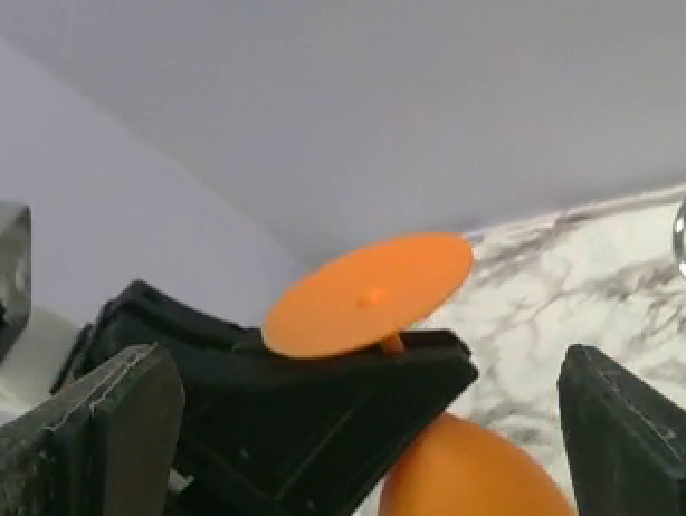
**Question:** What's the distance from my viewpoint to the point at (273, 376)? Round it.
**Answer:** approx. 28 cm

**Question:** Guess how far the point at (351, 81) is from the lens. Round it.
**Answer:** approx. 77 cm

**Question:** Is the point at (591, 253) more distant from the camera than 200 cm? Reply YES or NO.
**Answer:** NO

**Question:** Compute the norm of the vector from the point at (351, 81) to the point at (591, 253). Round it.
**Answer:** approx. 27 cm

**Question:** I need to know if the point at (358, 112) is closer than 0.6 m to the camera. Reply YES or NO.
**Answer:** NO

